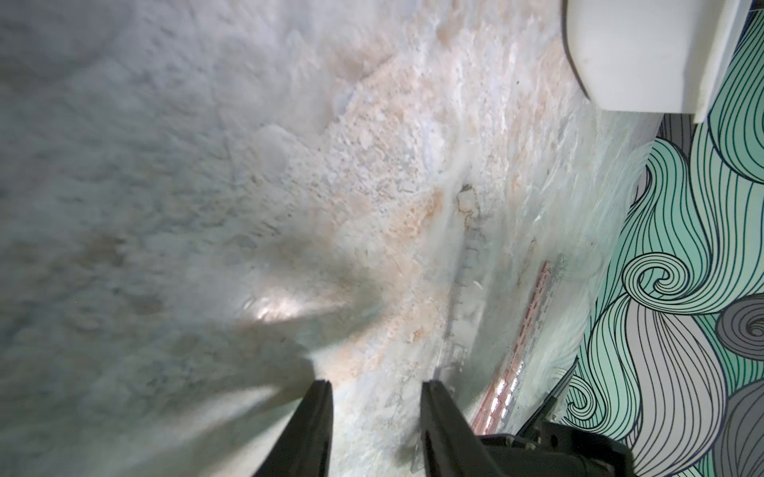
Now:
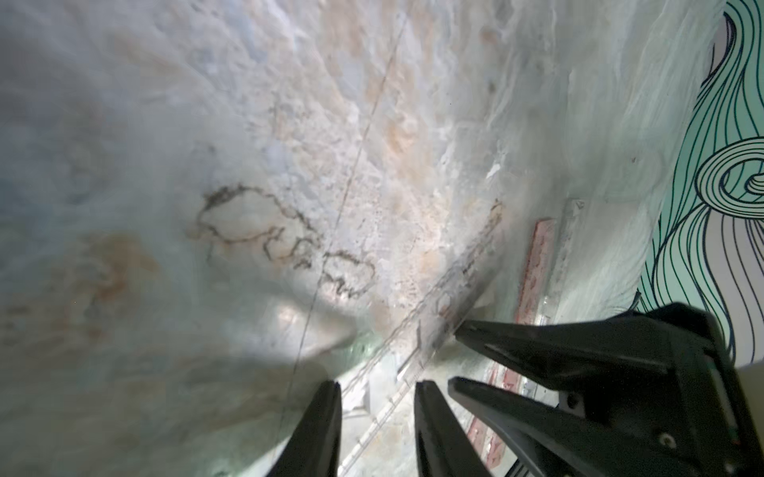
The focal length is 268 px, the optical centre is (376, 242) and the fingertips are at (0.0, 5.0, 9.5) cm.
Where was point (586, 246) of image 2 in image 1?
[559, 297]
